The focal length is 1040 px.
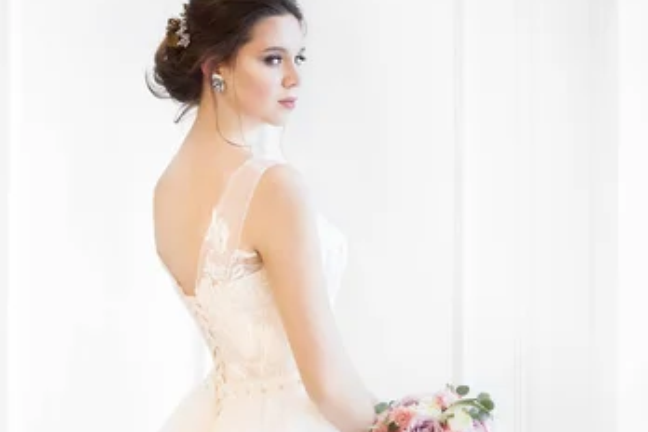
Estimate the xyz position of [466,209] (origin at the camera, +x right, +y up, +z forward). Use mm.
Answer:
(380, 18, 2767)

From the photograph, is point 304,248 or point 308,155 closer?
point 304,248

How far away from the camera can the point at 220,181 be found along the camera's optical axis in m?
2.08

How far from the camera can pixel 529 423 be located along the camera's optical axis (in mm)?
2780

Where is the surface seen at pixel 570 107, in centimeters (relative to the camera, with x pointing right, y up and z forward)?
(66, 29, 277)

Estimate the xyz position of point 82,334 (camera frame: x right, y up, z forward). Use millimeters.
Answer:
(-643, -315, 2769)

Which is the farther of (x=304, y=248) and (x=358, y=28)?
(x=358, y=28)

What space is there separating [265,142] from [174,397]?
73 cm

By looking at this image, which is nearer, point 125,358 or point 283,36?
point 283,36

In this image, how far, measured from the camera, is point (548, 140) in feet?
9.10

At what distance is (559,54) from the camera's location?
276cm

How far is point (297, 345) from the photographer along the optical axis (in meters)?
2.00

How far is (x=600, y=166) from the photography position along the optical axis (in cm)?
270

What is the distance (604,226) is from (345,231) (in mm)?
672

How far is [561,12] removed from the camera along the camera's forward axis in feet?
9.04

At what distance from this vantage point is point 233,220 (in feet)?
6.63

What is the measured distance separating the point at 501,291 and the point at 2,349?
52.6 inches

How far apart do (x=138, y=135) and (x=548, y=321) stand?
3.94 ft

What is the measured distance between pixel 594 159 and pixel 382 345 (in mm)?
749

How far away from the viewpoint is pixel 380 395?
2.77 meters

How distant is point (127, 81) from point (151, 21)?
0.17 metres
